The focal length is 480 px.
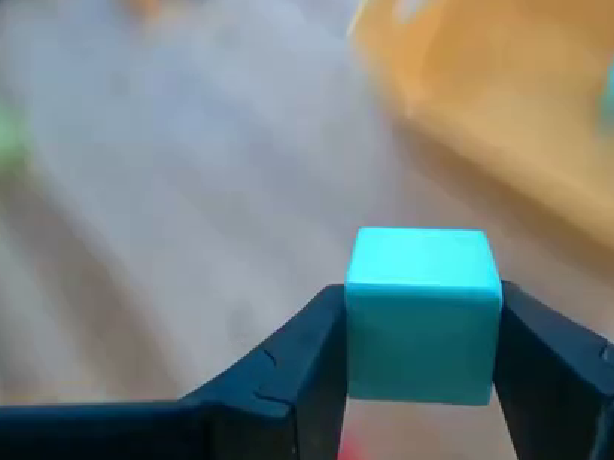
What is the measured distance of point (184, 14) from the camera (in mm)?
419

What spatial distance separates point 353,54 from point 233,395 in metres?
0.321

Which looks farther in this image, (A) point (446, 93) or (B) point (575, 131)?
(A) point (446, 93)

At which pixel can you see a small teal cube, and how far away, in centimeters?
(423, 314), 8.9 centimeters

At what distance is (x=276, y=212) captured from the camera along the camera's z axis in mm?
300

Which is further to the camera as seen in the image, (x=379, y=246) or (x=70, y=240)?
(x=70, y=240)

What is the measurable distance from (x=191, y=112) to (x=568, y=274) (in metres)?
0.272

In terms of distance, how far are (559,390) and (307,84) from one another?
1.008 feet

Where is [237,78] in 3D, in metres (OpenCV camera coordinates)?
(-0.049, -0.112, 0.365)

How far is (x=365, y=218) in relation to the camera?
28.1cm

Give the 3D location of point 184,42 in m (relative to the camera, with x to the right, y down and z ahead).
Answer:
(-0.096, -0.150, 0.401)

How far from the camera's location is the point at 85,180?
1.172ft

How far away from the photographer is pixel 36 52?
17.54 inches

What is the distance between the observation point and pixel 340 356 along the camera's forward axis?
0.290 feet

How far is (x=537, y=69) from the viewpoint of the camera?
0.941 feet

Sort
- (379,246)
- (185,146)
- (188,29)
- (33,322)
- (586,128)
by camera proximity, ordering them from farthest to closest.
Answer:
(188,29), (185,146), (33,322), (586,128), (379,246)

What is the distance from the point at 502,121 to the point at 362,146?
87 mm

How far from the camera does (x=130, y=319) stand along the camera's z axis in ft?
0.967
